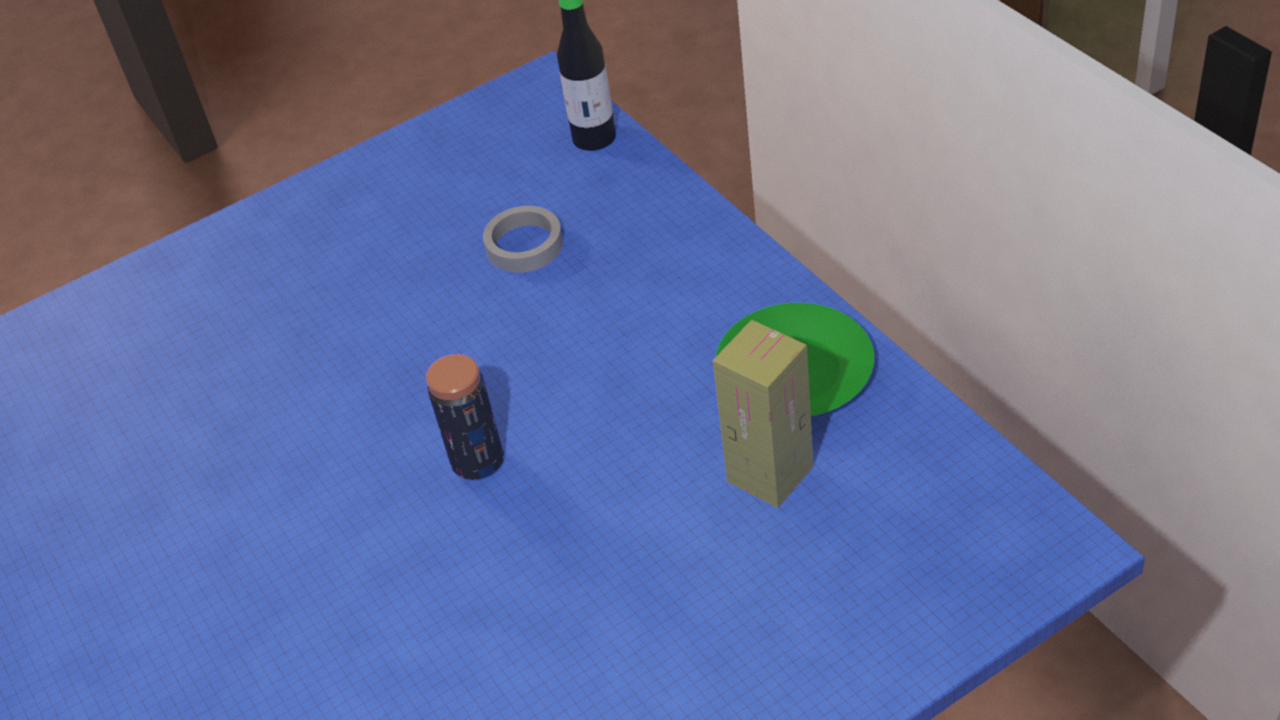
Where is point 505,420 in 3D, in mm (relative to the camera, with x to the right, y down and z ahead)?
(-153, 69, 1833)

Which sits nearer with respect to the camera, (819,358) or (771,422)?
(771,422)

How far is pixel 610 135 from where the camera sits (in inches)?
84.51

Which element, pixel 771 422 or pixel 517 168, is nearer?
pixel 771 422

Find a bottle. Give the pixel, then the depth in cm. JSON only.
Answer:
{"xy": [584, 80], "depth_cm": 206.7}

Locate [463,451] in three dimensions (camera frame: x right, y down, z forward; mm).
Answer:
(-190, 98, 1735)

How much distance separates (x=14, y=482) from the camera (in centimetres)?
185.4

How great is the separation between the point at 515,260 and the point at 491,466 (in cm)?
32.6

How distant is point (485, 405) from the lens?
171.1 cm

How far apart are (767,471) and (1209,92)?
5.325ft

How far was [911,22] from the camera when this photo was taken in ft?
6.910

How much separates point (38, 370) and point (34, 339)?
0.059m

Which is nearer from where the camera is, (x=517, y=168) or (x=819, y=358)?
(x=819, y=358)

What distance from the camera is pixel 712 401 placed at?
5.962 ft

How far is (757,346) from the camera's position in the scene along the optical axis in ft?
5.258

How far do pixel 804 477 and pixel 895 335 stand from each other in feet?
2.911

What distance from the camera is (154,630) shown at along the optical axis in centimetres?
168.5

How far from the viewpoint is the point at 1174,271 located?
1888mm
